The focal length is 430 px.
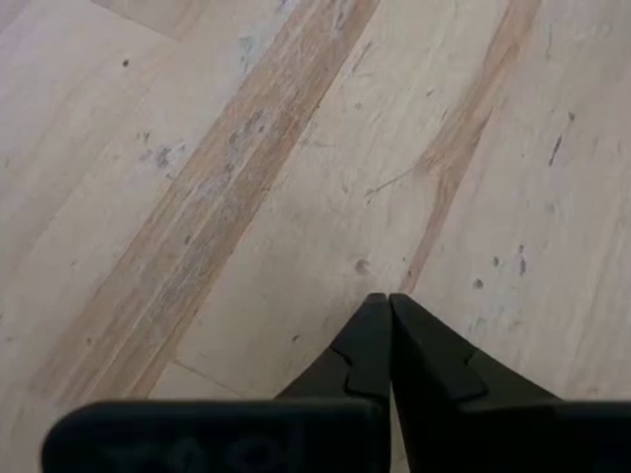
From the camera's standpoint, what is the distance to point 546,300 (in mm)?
110

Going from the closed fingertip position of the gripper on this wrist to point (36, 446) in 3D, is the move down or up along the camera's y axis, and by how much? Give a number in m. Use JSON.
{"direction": "down", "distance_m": 0.028}

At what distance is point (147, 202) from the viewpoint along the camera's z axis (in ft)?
0.379

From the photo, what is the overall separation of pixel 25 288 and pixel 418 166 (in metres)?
0.107

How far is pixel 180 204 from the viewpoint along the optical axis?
4.55 inches

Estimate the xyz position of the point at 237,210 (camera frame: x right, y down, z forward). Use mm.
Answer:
(-21, -7, 115)

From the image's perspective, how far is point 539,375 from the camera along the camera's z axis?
0.105m

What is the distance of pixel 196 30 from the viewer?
0.129 m

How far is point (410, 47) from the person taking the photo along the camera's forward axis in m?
0.130

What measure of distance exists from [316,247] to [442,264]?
0.034m

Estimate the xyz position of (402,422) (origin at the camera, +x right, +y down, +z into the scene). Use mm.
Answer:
(19, 39, 88)

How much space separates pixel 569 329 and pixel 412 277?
0.147 feet

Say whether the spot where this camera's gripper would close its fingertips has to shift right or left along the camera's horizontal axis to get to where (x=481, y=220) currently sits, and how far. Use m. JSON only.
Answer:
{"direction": "right", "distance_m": 0.029}

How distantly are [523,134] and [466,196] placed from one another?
2.8cm

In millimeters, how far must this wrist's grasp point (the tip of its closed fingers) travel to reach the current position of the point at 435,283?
16

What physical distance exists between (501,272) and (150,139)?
10.3cm

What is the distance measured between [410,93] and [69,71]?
0.323 feet

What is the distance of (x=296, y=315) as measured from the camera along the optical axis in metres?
0.108

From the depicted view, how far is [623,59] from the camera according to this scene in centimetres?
12.9

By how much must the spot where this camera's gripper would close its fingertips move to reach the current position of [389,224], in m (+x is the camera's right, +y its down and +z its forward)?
(0.002, -0.023, 0.007)

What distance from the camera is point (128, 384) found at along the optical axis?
0.338ft

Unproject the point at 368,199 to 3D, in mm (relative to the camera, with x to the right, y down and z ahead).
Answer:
(15, -10, 117)
